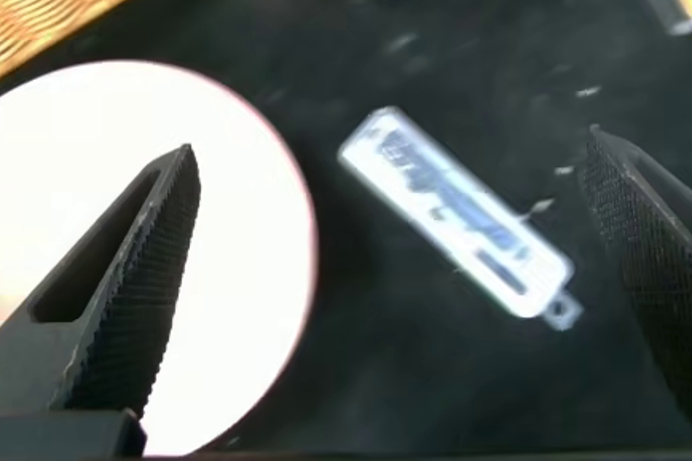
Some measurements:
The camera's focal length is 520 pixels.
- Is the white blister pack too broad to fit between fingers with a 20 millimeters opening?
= yes
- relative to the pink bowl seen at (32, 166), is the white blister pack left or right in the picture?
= right
